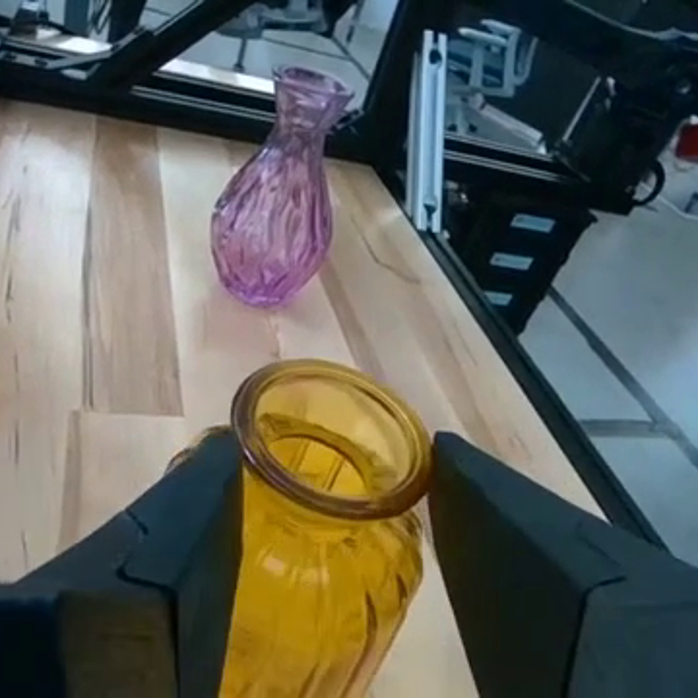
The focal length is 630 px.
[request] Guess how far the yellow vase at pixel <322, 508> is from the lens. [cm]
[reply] 9.6 cm
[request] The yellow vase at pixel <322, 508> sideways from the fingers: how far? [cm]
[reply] 0.5 cm to the left
